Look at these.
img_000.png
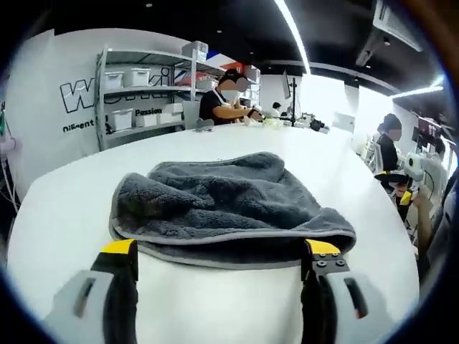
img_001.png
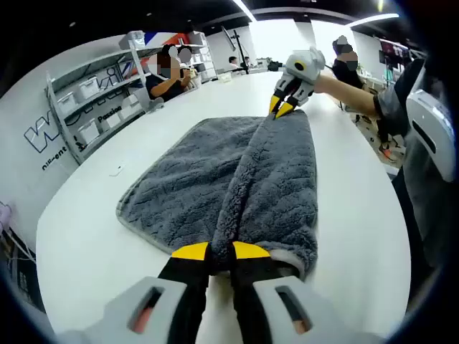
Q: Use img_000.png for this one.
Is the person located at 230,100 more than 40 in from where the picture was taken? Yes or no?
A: Yes.
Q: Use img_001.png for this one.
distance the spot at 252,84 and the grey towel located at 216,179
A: 36.3 in.
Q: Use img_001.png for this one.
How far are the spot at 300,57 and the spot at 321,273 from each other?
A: 14.8 in.
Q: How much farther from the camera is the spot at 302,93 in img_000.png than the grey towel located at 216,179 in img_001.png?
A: 202.4 in.
